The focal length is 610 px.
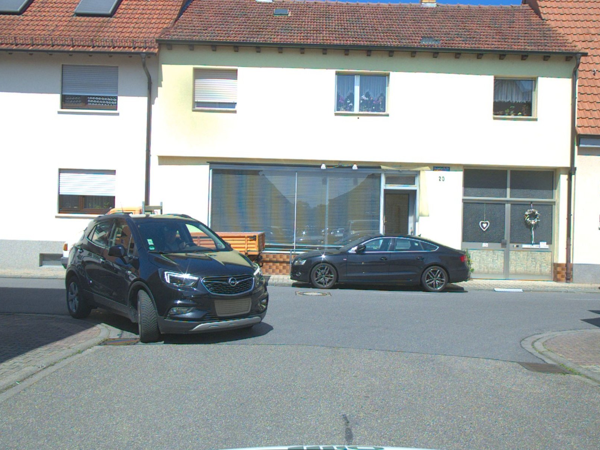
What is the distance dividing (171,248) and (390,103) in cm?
1050

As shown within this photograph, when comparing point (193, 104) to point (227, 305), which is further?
point (193, 104)

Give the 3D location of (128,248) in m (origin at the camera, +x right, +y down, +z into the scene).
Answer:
(-2.69, 0.34, 9.49)

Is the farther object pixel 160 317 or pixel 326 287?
pixel 326 287

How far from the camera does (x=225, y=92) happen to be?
59.9 feet

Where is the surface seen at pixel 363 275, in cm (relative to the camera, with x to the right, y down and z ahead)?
(160, 120, 1518)

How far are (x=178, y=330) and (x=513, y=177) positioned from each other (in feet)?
44.7

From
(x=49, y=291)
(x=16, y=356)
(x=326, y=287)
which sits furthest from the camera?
(x=326, y=287)

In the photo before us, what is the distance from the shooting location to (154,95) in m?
18.2

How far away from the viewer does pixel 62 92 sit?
1829 cm

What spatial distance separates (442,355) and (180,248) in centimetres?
437

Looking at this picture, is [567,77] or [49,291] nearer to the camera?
[49,291]

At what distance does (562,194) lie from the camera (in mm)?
18113

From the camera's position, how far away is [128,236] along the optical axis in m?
9.38

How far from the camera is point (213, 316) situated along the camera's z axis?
7643mm

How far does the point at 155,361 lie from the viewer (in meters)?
6.70

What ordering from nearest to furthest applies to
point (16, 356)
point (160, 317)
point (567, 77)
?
point (16, 356)
point (160, 317)
point (567, 77)

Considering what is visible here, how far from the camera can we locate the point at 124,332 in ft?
29.2

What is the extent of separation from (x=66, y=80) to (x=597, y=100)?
638 inches

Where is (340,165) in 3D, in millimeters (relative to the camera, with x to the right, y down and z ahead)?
(1214, -1700, 18184)

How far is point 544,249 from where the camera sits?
18.4 meters

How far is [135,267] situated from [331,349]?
2902 mm

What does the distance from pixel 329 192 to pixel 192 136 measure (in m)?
6.14
